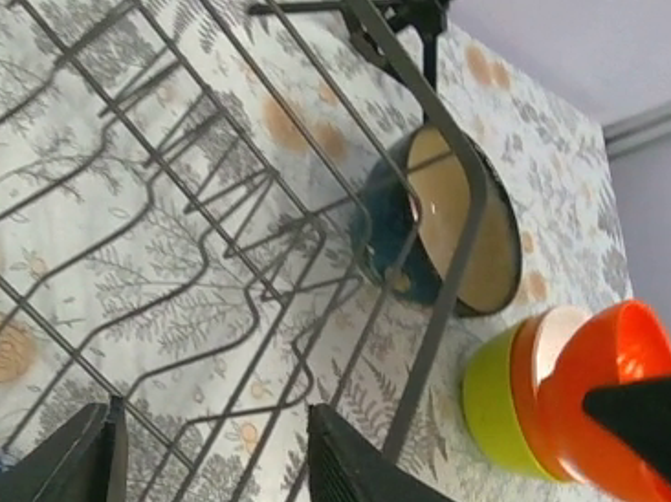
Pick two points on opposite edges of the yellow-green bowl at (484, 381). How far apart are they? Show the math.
Real size ≈ 8.6 cm
Edges: (485, 343), (515, 472)
Size in the image = √((515 - 485)² + (472 - 343)²) = 132 px
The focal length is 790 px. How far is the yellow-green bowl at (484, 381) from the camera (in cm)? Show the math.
Depth = focal length × real size / size in the image = 790 × 8.6 / 132 = 51.5 cm
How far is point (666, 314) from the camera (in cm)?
84.0
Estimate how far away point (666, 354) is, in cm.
44.5
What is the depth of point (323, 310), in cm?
47.3
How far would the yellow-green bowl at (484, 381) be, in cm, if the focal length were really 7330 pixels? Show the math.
Depth = focal length × real size / size in the image = 7330 × 8.6 / 132 = 477.6 cm
